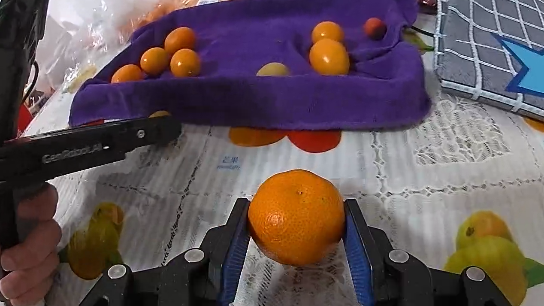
1. How about the orange seen at x=297, y=217, does it exceed 4 inches across? Reply YES or NO.
NO
2. Which is at a greater distance from the camera, the orange seen at x=297, y=217 or the yellow fruit seen at x=483, y=222?
the yellow fruit
